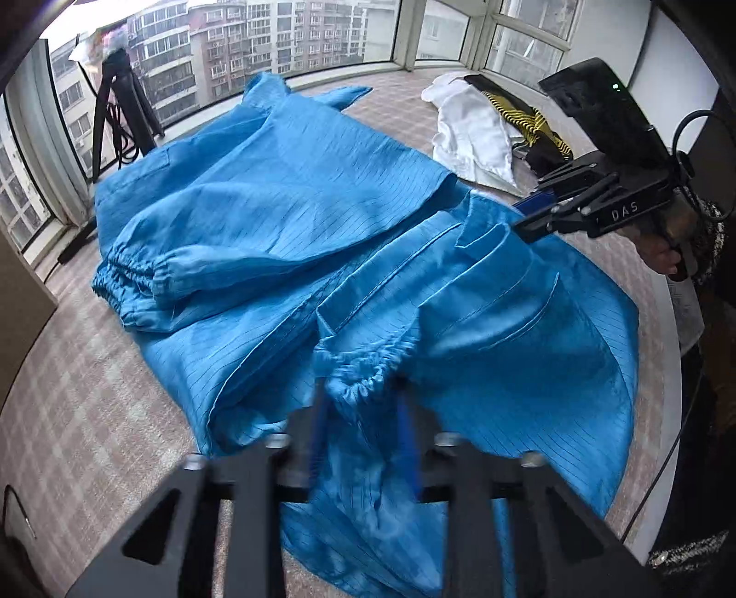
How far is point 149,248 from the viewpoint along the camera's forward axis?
16.0 centimetres

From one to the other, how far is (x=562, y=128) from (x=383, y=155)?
0.841m

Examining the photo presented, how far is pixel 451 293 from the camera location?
13.6cm

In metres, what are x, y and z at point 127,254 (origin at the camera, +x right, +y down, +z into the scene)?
(-0.174, -0.042, 0.149)

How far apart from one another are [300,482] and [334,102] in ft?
1.108

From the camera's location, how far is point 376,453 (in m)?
0.122

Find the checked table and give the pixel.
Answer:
[92,391]

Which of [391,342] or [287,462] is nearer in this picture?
[287,462]

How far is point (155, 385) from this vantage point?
146mm

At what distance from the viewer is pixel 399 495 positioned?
4.48 inches

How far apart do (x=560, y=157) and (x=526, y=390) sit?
0.388m

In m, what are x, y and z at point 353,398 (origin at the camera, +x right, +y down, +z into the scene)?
(-0.005, 0.035, 0.111)

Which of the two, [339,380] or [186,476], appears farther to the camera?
[339,380]

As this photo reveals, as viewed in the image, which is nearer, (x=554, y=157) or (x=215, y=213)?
(x=215, y=213)

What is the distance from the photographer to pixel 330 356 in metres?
0.127

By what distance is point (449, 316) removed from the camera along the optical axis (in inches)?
5.34

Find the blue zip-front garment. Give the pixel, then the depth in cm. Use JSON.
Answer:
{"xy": [295, 216], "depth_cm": 18.6}

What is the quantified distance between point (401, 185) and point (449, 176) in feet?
0.139

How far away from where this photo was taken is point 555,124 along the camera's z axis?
591mm
